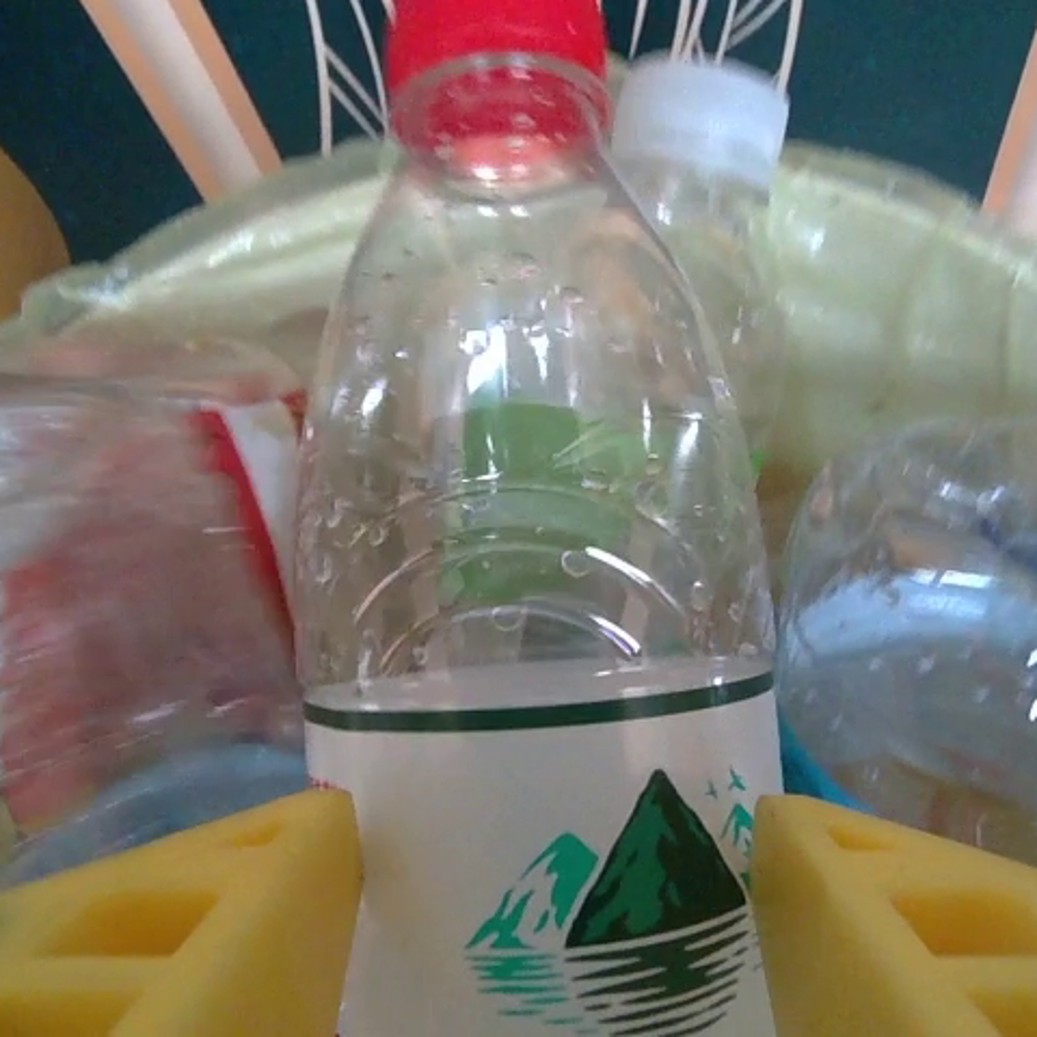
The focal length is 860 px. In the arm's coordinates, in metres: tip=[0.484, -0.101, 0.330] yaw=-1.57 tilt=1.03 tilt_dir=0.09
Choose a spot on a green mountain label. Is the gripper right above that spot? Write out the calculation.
Green mountain label: at (651, 891)
Where the gripper would land: (555, 834)
Offset right in the image ≈ 0.010 m
Offset up in the image ≈ -0.007 m
Image right, in the arm's axes = (cos(yaw), sin(yaw)) = (cos(-1.57), sin(-1.57)) = (0.001, -1.000)
Image up, in the arm's axes = (-sin(yaw), cos(yaw)) = (1.000, 0.001)
Move = offset right × image right + offset up × image up = 0.010 × (0.001, -1.000) + (-0.007) × (1.000, 0.001) = (-0.007, -0.010) m
New position = tip + move = (0.484, -0.101) + (-0.007, -0.010) = (0.477, -0.111) m
Length of the move = √((-0.007)² + (-0.010)²) = 0.012 m
Lined up (within 0.02 m)? 0.012 < 0.02, so yes
